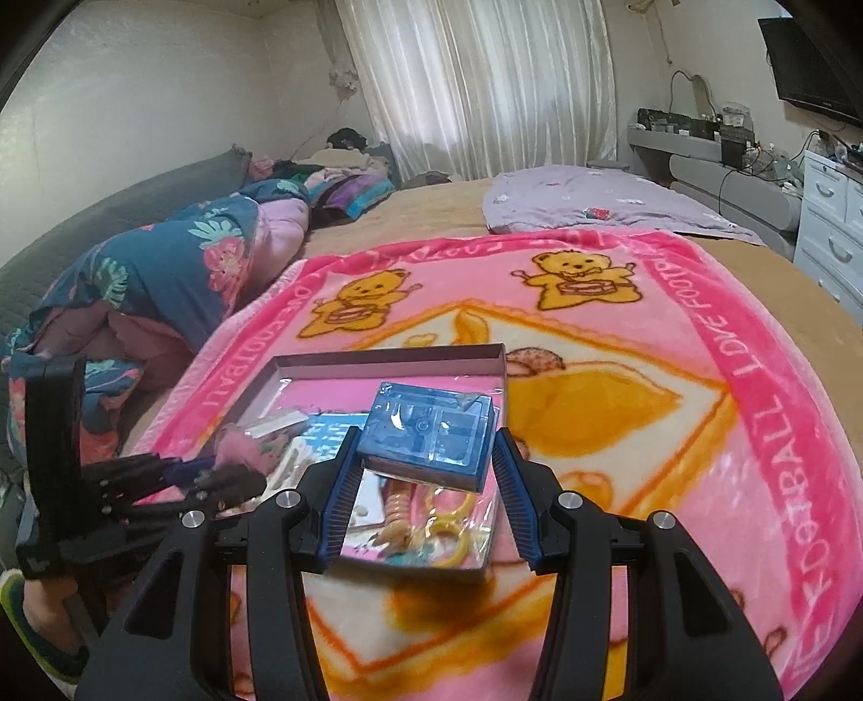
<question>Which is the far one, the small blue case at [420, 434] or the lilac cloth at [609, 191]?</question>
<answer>the lilac cloth</answer>
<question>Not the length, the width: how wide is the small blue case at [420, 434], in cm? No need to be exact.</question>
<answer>4 cm</answer>
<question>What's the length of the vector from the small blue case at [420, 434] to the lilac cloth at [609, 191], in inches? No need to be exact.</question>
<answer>47 in</answer>
